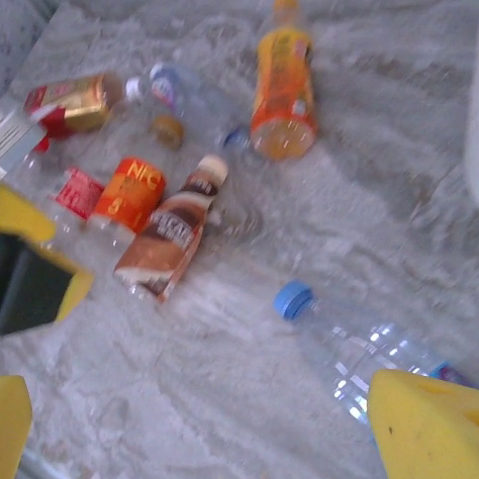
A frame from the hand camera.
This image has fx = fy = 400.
Which has fewer pixel columns between it and the image's right edge: the red-labelled bottle at column 77, row 192 or the blue cap at column 294, row 300? Answer: the blue cap
If a grayscale depth render shows close things white and distant things black, which would be blacker, the red-labelled bottle at column 77, row 192 or the blue cap at column 294, row 300? Answer: the red-labelled bottle
With a horizontal ruler's zero at the left edge of the photo, which has the larger reading, the red-labelled bottle at column 77, row 192 or the blue cap at column 294, row 300? Answer: the blue cap
If this were one lens of a stereo pair, which would show the larger disparity between left and right images: the blue cap at column 294, row 300 or the red-labelled bottle at column 77, row 192? Answer: the blue cap
If this image were a map with north pointing up, which of the red-labelled bottle at column 77, row 192 or the blue cap at column 294, row 300 would lie further north? Answer: the red-labelled bottle
